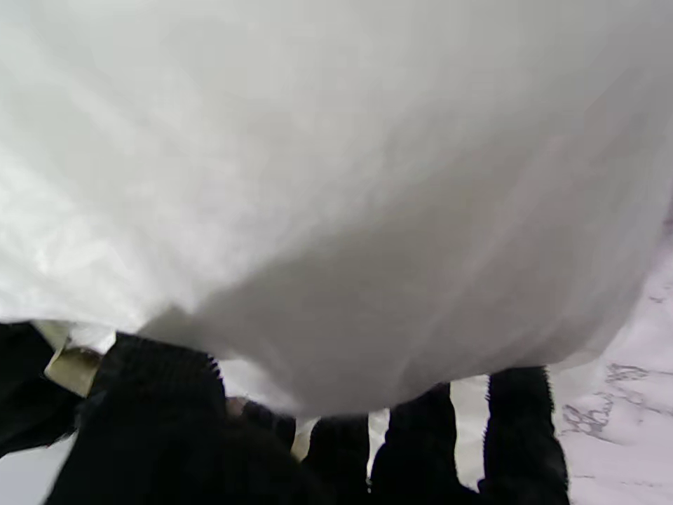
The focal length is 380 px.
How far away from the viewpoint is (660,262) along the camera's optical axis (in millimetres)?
144

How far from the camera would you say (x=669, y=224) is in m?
0.133

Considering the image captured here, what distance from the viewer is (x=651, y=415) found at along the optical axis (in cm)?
20.8

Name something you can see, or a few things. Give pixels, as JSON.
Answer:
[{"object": "pillow", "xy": [309, 176]}]

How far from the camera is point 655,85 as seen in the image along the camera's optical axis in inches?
3.27

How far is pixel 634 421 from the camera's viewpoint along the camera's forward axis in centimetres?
21.7

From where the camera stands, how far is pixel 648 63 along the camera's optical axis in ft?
0.266

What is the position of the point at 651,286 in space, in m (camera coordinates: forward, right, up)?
(0.152, 0.125, -0.014)

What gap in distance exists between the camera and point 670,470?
0.239 metres

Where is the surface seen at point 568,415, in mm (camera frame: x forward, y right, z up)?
(237, 145, -102)

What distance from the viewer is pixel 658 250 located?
0.463 feet
